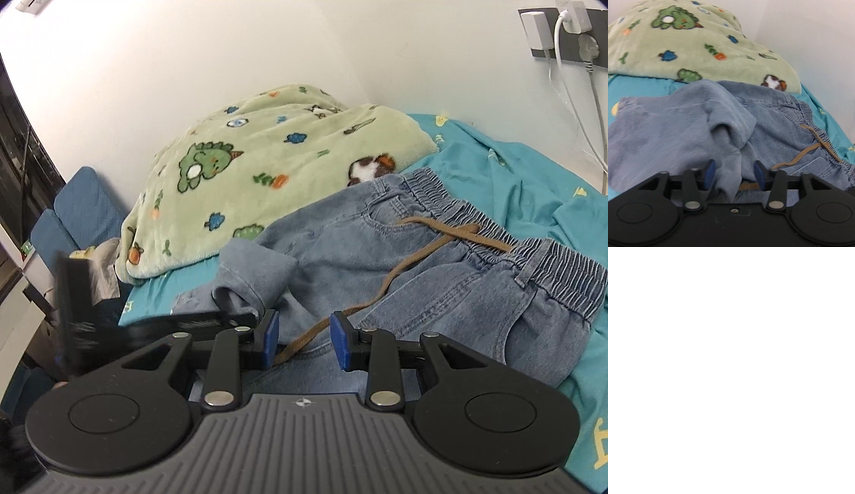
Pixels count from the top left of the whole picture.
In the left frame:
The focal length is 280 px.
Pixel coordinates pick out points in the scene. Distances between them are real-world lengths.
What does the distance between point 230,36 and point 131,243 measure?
2.915ft

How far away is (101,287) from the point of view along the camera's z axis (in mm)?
828

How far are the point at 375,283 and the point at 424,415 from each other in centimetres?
26.3

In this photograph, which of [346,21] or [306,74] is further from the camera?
[306,74]

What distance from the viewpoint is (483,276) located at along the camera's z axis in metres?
0.202

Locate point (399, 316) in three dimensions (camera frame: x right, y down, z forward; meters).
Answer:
(0.085, 0.063, 0.246)

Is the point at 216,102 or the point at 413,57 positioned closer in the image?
the point at 413,57

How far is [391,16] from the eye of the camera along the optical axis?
21.19 inches

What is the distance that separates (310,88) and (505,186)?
2.951 ft

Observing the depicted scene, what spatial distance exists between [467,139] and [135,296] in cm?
92.4

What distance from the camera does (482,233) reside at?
255 mm

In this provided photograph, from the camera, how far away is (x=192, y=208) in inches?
25.07

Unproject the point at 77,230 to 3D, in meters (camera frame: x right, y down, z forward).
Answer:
(-1.131, -0.089, 1.065)

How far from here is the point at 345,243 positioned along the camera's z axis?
0.372m

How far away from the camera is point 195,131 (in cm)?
79.5

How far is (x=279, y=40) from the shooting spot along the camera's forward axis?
3.054 ft

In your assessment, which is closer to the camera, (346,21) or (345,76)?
(346,21)

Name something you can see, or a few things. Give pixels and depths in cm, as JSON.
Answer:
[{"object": "bed", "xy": [513, 183], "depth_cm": 28.3}, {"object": "brown drawstring", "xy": [423, 253], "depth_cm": 28.1}]
